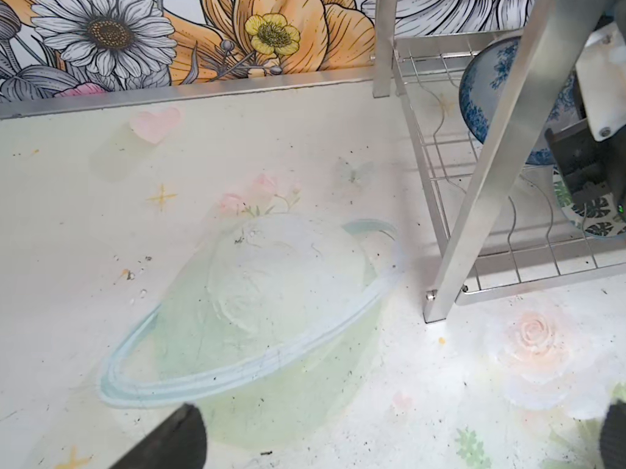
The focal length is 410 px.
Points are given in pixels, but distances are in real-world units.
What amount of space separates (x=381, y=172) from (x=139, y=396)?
0.286m

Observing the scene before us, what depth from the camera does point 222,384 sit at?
0.378m

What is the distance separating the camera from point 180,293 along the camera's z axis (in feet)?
1.367

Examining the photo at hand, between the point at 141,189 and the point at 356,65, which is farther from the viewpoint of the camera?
the point at 356,65

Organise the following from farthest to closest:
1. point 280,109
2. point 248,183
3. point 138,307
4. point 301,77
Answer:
point 301,77, point 280,109, point 248,183, point 138,307

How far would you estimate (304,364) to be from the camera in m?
0.374

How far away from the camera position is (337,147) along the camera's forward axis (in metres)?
0.467

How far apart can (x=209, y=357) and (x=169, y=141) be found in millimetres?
233

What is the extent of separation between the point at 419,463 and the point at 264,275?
0.668 feet

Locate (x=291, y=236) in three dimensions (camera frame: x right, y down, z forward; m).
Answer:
(-0.018, 0.000, 0.428)

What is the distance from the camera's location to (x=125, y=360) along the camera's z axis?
0.398 meters

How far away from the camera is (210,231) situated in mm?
441

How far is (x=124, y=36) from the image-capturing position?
1.624 feet

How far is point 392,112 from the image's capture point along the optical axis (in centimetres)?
48.1

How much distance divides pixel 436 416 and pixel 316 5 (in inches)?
16.45

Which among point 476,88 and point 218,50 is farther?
point 218,50

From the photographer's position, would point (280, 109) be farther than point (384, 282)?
Yes

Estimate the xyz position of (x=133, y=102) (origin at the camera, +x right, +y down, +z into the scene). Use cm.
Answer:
(-20.6, -15.1, 54.2)

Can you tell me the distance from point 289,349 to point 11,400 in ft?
0.700

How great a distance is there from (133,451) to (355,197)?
365 mm

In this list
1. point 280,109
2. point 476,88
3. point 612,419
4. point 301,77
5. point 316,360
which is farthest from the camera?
point 301,77

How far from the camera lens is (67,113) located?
52.4 cm

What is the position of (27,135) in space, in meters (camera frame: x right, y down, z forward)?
(-0.296, -0.103, 0.516)
